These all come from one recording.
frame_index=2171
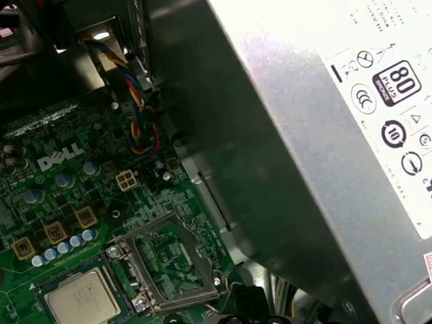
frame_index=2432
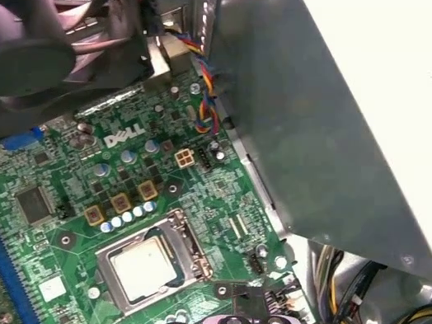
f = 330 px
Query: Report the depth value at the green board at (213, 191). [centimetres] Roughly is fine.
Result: 22 cm
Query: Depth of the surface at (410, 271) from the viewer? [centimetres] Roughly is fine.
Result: 10 cm
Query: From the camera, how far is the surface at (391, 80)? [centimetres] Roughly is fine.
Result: 9 cm
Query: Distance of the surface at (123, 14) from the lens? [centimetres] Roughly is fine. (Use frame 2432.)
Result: 15 cm
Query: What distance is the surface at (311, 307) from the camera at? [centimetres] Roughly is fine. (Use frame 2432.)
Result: 22 cm
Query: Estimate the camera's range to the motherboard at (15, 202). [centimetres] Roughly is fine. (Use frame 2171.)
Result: 19 cm
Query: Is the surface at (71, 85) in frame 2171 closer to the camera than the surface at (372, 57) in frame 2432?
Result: No
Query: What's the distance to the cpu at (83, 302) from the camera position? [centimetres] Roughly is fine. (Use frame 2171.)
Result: 19 cm
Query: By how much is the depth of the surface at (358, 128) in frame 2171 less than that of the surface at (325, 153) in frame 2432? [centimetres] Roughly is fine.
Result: 4 cm
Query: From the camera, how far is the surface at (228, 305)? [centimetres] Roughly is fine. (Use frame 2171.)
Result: 20 cm
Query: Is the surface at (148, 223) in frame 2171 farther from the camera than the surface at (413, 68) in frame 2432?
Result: Yes
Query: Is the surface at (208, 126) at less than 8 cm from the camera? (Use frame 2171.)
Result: No
